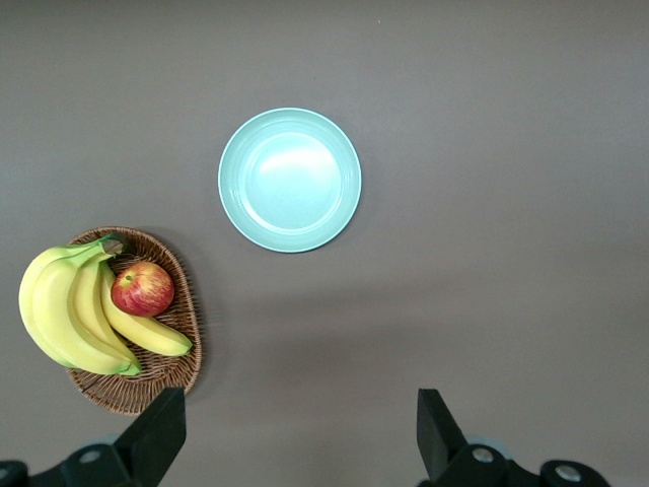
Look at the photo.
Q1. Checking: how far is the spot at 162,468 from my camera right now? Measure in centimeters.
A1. 13

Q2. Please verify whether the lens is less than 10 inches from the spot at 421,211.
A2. No.

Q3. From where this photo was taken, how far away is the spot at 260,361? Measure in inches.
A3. 24

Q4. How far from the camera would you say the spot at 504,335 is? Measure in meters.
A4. 0.59

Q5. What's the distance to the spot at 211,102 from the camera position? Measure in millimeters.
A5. 556

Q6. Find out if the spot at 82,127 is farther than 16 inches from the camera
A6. Yes.

